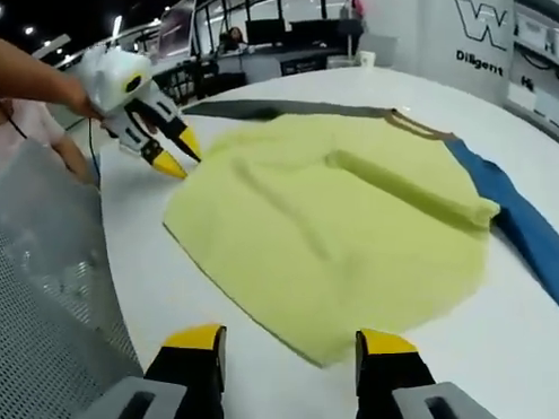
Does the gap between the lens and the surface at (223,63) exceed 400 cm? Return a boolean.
False

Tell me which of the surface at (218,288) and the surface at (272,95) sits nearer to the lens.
The surface at (218,288) is closer to the camera.

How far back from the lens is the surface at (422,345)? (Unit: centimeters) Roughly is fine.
It's roughly 11 cm from the lens.

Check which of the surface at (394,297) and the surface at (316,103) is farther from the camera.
The farther one is the surface at (316,103).

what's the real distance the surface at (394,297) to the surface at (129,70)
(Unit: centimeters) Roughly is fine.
The distance is about 31 cm.

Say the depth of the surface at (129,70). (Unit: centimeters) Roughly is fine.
18 cm or so.

